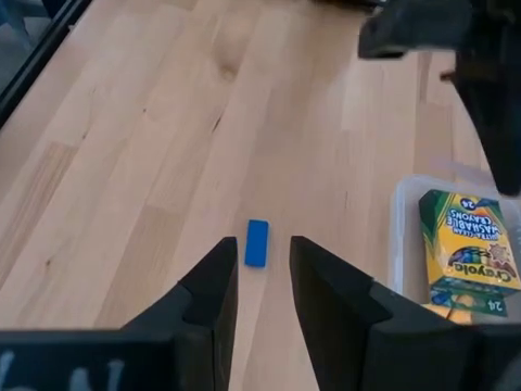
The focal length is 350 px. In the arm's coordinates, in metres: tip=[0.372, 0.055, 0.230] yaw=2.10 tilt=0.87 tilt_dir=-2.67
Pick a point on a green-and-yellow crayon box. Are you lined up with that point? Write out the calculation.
Green-and-yellow crayon box: at (470, 262)
Where the gripper would land if lowered vertically: (232, 340)
Offset right in the image ≈ 0.222 m
Offset up in the image ≈ 0.064 m
Image right, in the arm's axes = (cos(yaw), sin(yaw)) = (cos(2.10), sin(2.10)) = (-0.505, 0.863)
Image up, in the arm's axes = (-sin(yaw), cos(yaw)) = (-0.863, -0.505)
Move = offset right × image right + offset up × image up = 0.222 × (-0.505, 0.863) + 0.064 × (-0.863, -0.505) = (-0.167, 0.159) m
New position = tip + move = (0.372, 0.055) + (-0.167, 0.159) = (0.205, 0.214) m
Length of the move = √((-0.167)² + 0.159²) = 0.231 m
Lined up (within 0.02 m)? 0.231 ≥ 0.02, so no
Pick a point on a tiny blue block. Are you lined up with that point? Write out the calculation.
Tiny blue block: at (257, 226)
Where the gripper would land if lowered vertically: (232, 340)
Offset right in the image ≈ 0.026 m
Offset up in the image ≈ 0.110 m
Image right, in the arm's axes = (cos(yaw), sin(yaw)) = (cos(2.10), sin(2.10)) = (-0.505, 0.863)
Image up, in the arm's axes = (-sin(yaw), cos(yaw)) = (-0.863, -0.505)
Move = offset right × image right + offset up × image up = 0.026 × (-0.505, 0.863) + 0.110 × (-0.863, -0.505) = (-0.108, -0.033) m
New position = tip + move = (0.372, 0.055) + (-0.108, -0.033) = (0.264, 0.022) m
Length of the move = √((-0.108)² + (-0.033)²) = 0.113 m
Lined up (within 0.02 m)? 0.113 ≥ 0.02, so no
